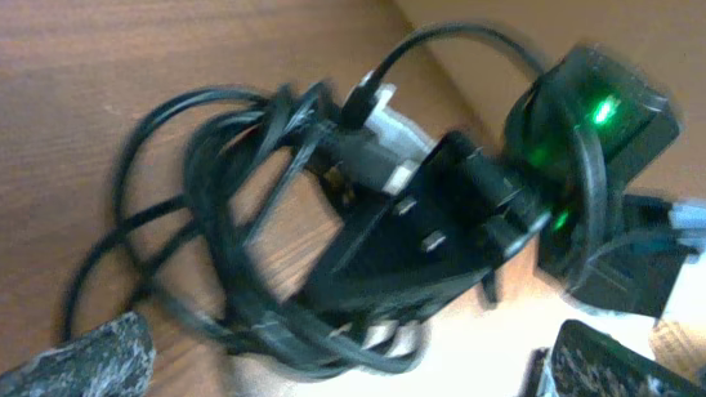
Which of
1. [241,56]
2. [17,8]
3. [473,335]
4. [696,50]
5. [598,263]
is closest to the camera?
[598,263]

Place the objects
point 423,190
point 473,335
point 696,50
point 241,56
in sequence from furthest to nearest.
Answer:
1. point 696,50
2. point 473,335
3. point 241,56
4. point 423,190

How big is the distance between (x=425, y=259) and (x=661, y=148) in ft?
0.474

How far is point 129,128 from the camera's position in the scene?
1.240 feet

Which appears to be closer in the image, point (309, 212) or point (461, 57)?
point (309, 212)

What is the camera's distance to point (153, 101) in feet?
1.330

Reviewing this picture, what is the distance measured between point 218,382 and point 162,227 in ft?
0.438

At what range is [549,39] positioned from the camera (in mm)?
785

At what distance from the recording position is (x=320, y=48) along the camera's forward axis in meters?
0.634

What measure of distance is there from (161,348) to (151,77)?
0.854 ft

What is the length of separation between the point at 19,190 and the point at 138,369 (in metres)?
0.290

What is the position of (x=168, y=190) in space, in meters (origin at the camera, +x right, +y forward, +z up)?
(-0.164, 0.374, 0.008)

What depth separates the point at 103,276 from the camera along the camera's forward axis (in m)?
0.310

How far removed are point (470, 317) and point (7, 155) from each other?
0.526 meters

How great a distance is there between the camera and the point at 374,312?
0.178m

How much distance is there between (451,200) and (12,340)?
0.280 m

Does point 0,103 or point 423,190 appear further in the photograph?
point 0,103

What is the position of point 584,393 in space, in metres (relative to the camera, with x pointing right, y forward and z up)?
(0.047, 0.084, -0.040)

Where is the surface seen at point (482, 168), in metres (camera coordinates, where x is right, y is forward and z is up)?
(0.061, 0.197, 0.014)

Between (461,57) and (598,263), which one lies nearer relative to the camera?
(598,263)

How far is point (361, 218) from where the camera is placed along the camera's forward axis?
19.1 centimetres

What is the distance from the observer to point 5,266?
0.908 feet

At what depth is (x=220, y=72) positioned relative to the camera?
480mm
